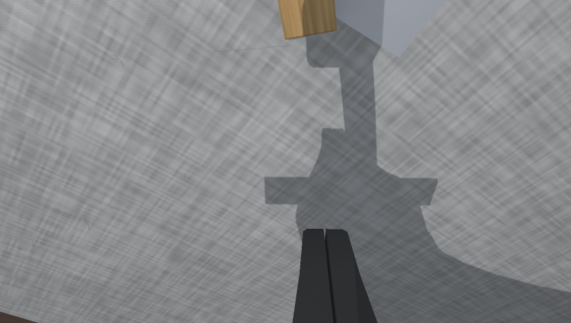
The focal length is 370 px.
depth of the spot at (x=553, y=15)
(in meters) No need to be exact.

0.19 meters.

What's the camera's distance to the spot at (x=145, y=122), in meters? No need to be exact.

0.23 meters.

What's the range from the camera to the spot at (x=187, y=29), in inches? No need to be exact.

8 inches.

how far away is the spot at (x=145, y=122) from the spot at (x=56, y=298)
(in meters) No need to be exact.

0.24 meters.

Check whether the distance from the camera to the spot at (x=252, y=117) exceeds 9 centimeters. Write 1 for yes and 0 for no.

1

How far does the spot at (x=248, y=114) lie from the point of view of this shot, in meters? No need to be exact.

0.23 meters.

